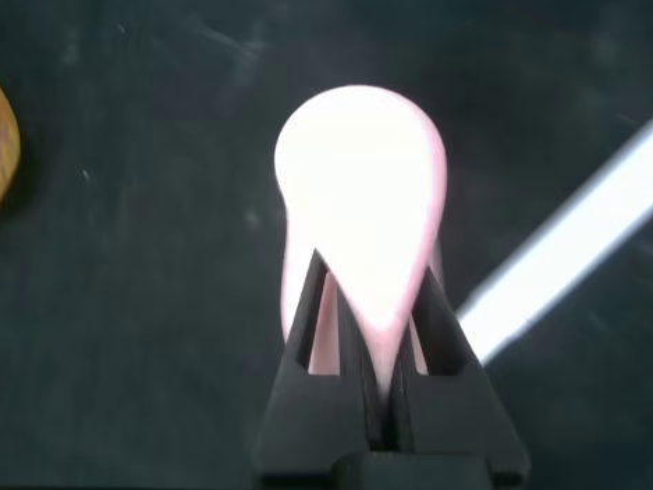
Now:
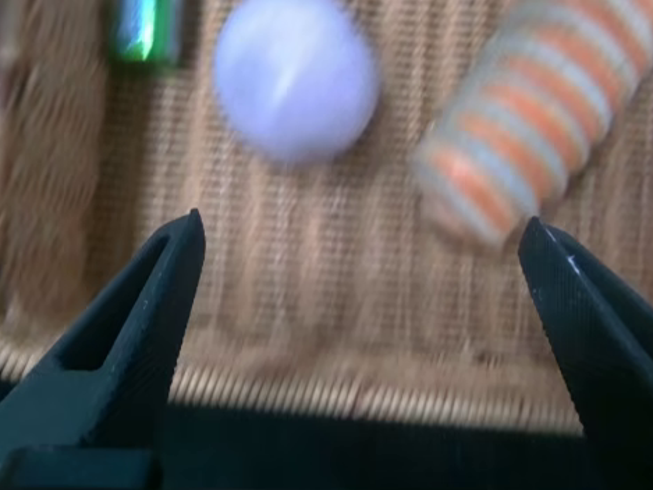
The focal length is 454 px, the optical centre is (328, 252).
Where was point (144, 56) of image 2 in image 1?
out of view
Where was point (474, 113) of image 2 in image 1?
out of view
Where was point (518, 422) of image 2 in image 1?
out of view
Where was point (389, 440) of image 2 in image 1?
out of view
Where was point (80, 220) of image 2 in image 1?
out of view
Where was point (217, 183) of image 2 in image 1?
out of view
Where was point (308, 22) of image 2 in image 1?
out of view
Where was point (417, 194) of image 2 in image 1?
out of view
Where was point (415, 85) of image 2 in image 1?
out of view
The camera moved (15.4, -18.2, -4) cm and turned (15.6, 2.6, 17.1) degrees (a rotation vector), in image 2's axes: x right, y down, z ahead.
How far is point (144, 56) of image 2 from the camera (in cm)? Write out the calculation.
Match in image 1: out of view, so can't triangulate
Depth ~ 19.5 cm
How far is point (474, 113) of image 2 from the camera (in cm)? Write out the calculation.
Match in image 1: out of view, so can't triangulate
Depth ~ 18.3 cm
